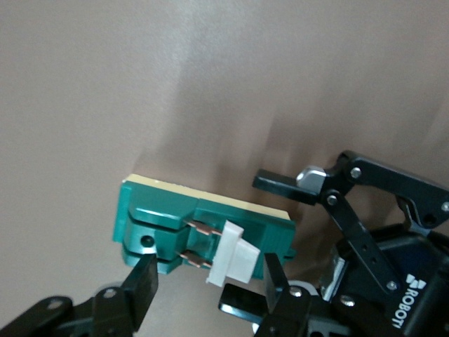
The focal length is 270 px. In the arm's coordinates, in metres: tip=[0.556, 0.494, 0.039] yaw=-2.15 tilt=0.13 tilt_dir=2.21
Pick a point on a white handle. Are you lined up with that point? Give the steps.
White handle: at (234, 261)
Spot straight below the gripper: (208, 268)
Gap right in the image: about 0.015 m
Gap up in the image: about 0.006 m
Image right, in the arm's axes = (cos(yaw), sin(yaw)) = (cos(-2.15), sin(-2.15)) = (-0.547, -0.837)
Image up, in the arm's axes = (-sin(yaw), cos(yaw)) = (0.837, -0.547)
Move = gap right * image right + gap up * image up = 0.015 * (-0.547, -0.837) + 0.006 * (0.837, -0.547) = (-0.003, -0.016) m
Goal = tip + move = (0.556, 0.494) + (-0.003, -0.016) = (0.553, 0.478) m
Distance to move = sqrt((-0.003)^2 + (-0.016)^2) = 0.016 m
Lined up (within 0.02 m)? 0.016 < 0.02, so yes
